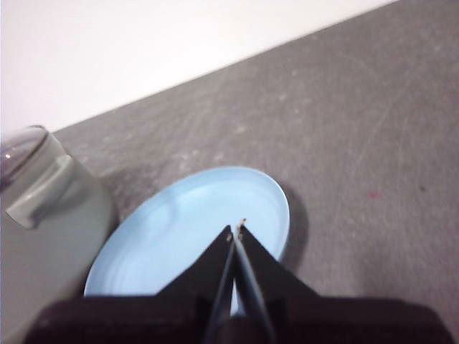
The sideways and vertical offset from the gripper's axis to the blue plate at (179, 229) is 59mm to the left and 111mm down.
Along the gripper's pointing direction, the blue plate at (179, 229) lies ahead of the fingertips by 184mm.
